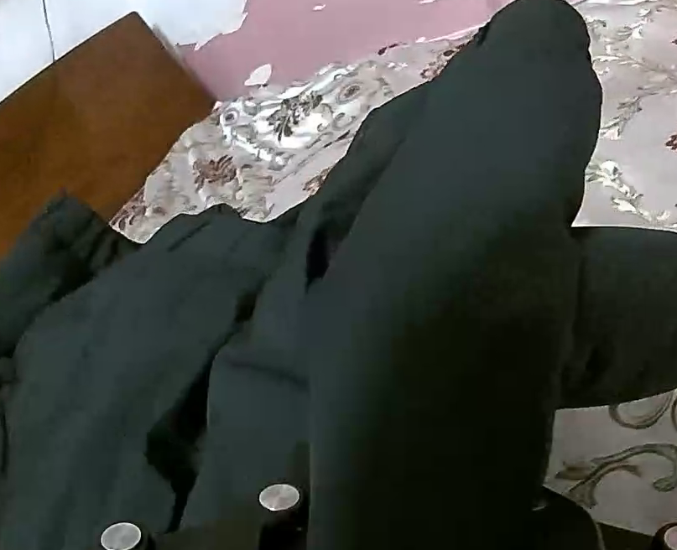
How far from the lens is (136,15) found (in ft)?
4.407

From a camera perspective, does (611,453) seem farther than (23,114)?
No

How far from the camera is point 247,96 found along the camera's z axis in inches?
50.83

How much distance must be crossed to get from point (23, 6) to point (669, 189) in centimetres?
153.4

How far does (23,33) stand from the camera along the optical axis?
1.105m

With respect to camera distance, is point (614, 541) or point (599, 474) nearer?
point (614, 541)

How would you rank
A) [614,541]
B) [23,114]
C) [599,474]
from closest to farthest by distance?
[614,541] → [599,474] → [23,114]

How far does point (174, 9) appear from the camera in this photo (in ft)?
4.499

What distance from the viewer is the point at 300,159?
0.981 metres

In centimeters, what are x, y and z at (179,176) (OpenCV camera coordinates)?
(-40.5, -24.5, 124.2)

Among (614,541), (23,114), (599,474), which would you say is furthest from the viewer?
(23,114)

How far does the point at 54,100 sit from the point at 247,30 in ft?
1.886

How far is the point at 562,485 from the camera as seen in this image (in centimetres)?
22.7

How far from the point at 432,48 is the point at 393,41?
0.323 meters

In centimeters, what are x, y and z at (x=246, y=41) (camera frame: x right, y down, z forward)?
(-28.1, -67.5, 137.9)

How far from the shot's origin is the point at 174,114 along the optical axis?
1412mm

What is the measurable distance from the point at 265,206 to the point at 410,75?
0.400m

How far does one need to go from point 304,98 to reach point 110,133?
571 mm

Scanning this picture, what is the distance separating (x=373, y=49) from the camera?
124.0 centimetres

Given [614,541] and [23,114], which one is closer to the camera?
[614,541]

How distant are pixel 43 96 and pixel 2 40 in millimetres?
231

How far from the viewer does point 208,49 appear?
1.445 metres

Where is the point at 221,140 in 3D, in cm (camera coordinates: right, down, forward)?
(-31.3, -35.0, 130.0)
